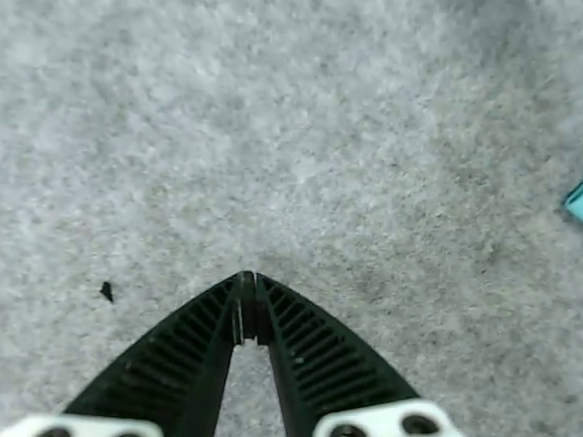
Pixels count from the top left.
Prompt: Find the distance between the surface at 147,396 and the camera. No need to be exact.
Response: 3 inches

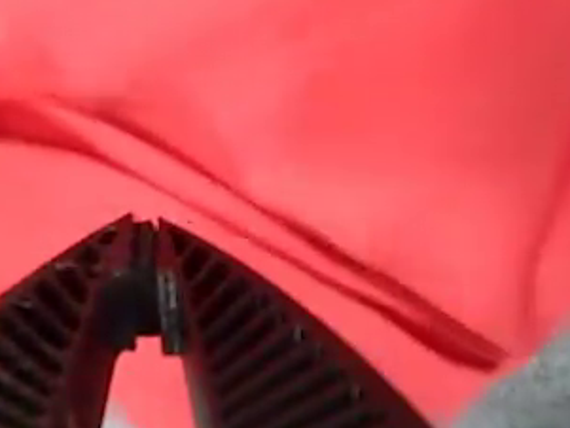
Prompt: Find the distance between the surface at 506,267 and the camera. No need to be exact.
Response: 7 inches

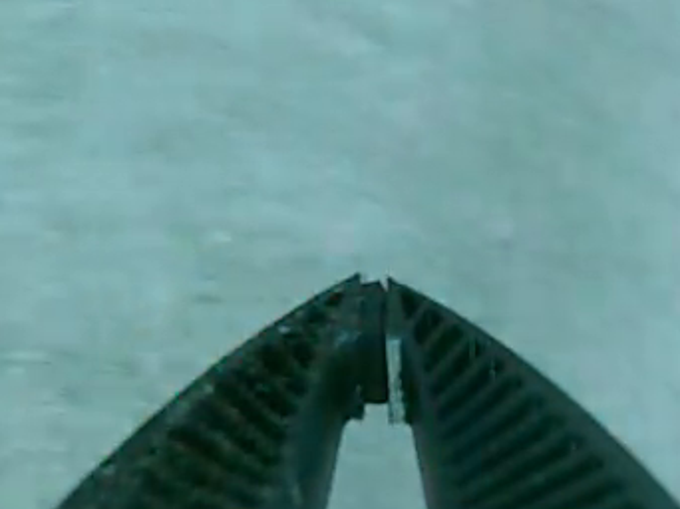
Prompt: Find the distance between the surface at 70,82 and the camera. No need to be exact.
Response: 12 inches

